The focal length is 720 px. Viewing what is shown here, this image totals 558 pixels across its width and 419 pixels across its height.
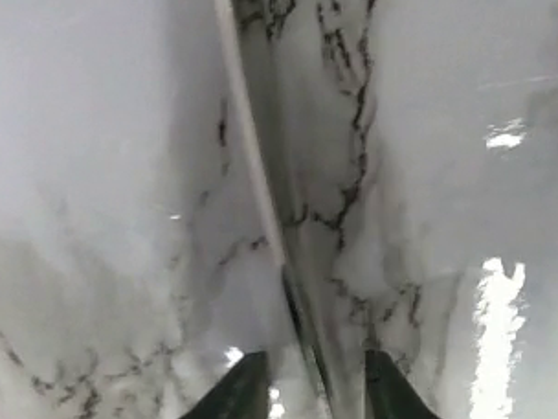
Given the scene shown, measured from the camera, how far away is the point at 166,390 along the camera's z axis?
155 mm

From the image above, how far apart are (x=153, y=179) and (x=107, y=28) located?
0.089 feet

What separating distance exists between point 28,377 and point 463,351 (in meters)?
0.093

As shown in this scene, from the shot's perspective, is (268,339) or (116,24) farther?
(268,339)

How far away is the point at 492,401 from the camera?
0.151 meters

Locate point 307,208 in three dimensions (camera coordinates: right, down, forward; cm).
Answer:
(0.6, 0.0, 13.7)

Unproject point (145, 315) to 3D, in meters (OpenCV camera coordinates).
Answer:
(-0.027, 0.022, 0.148)

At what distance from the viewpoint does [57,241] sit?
0.469 feet

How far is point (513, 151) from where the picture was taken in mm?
130

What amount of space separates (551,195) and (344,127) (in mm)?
41

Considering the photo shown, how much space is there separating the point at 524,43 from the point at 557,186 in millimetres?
28

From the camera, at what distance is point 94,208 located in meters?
0.140

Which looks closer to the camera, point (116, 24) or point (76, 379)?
point (116, 24)

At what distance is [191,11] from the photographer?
0.125 m

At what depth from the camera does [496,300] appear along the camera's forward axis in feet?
0.465

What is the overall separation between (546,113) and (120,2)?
75 millimetres

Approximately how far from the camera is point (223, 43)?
12.7 centimetres

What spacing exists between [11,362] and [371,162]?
0.087 meters

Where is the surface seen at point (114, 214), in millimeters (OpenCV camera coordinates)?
(-31, 1, 140)

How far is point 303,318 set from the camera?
146 millimetres
